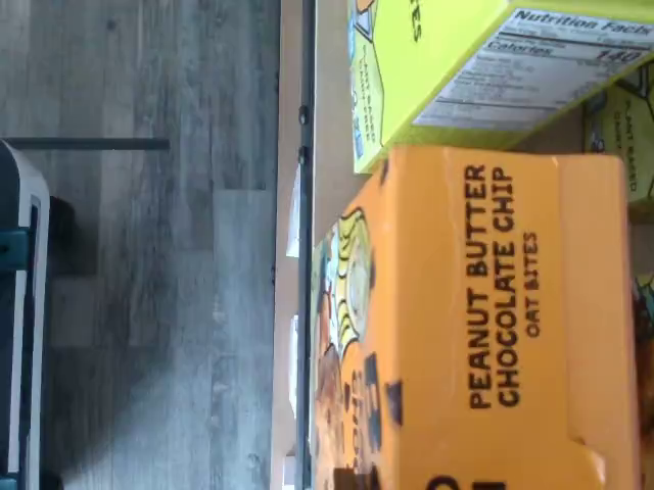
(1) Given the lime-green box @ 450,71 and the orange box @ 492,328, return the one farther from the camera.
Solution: The lime-green box.
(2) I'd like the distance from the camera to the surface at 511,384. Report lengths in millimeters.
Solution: 117mm.
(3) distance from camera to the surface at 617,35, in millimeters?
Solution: 143mm.
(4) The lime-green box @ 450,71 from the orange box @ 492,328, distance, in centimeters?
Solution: 7.8cm.
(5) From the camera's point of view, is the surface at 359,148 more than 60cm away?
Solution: No.
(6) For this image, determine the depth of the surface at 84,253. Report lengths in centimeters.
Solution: 95.6cm.
